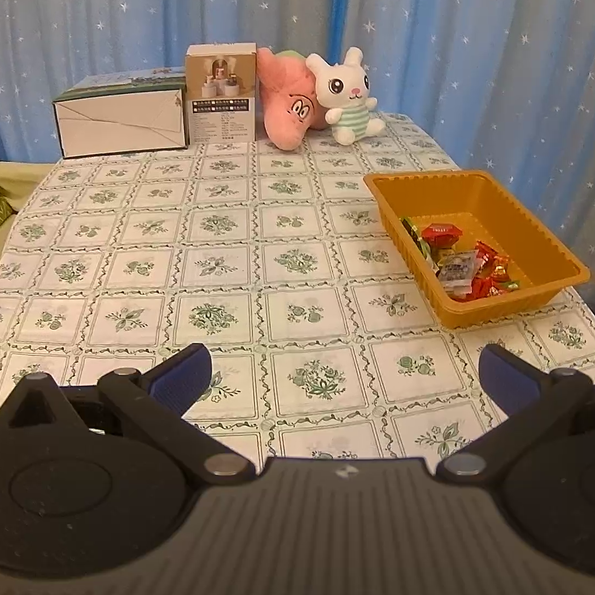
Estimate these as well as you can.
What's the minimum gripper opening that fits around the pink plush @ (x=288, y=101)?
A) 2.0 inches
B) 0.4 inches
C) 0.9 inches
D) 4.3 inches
D) 4.3 inches
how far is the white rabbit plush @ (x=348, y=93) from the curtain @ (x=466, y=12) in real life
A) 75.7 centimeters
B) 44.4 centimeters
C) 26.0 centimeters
B) 44.4 centimeters
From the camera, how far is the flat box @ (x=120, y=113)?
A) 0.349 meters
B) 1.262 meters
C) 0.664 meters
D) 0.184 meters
C) 0.664 meters
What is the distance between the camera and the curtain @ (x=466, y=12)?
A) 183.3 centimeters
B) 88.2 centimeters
B) 88.2 centimeters
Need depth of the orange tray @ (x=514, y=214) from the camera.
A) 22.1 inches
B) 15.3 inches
A) 22.1 inches
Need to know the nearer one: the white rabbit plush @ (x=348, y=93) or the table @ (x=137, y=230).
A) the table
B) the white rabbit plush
A) the table
